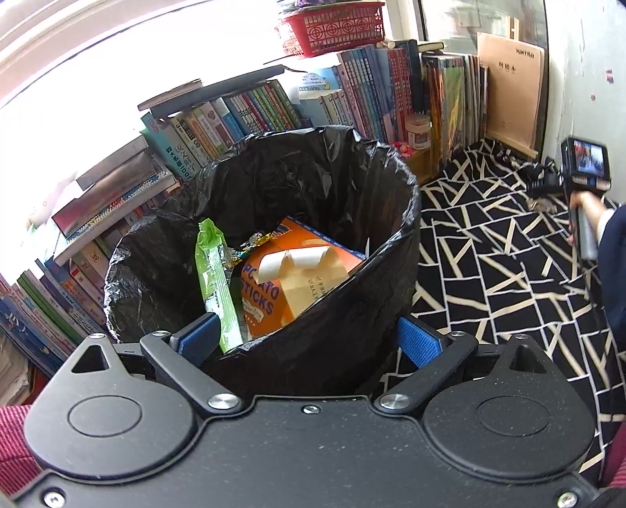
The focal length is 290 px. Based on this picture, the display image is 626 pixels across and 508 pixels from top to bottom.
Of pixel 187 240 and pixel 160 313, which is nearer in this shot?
pixel 160 313

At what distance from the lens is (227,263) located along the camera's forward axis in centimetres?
24.7

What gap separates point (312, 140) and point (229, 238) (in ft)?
0.507

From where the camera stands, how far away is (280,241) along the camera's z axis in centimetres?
35.0

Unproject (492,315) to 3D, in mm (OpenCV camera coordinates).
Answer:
(256, 97, 349)

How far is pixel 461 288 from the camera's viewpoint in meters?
0.397

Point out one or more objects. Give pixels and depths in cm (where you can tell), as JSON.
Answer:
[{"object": "green wrapper", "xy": [213, 273], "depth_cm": 24.0}, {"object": "orange snack box", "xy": [273, 281], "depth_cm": 29.5}, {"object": "black-bagged trash bin", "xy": [407, 183]}, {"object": "red basket", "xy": [333, 27], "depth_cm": 41.0}]

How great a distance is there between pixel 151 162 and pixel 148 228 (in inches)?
5.02

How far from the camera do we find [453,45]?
24.19 inches

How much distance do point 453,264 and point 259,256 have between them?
30.7 centimetres

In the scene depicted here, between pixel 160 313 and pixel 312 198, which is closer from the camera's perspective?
pixel 160 313

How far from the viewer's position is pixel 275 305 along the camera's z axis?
0.955ft

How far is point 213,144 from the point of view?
1.302 feet

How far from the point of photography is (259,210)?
0.368 meters

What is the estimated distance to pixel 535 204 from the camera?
0.467m

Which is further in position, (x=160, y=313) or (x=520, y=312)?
(x=520, y=312)

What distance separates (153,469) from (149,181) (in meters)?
0.373

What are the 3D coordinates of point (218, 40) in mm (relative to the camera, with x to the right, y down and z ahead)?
(-181, -403, 445)
